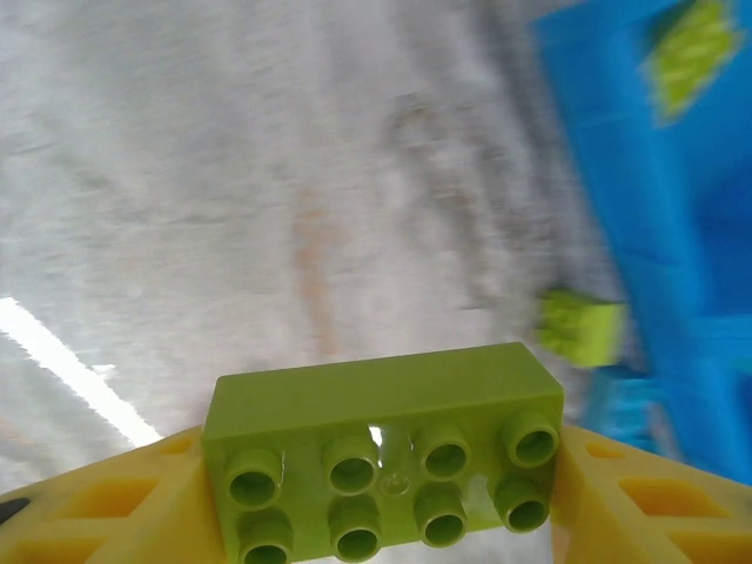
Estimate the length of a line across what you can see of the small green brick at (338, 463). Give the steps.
Physical size ≈ 5.9 cm
Edge pixels: (211, 478), (558, 438)
Apparent size = sqrt((558 - 211)^2 + (478 - 438)^2) = 349 px
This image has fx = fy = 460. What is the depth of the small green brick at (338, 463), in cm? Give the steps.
Depth = focal length * physical size / apparent size = 460 * 5.9 / 349 = 7.8 cm
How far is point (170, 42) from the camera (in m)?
0.152
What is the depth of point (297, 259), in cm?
18.6
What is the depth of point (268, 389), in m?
0.084
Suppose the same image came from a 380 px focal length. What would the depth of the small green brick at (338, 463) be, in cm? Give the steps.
Depth = focal length * physical size / apparent size = 380 * 5.9 / 349 = 6.4 cm
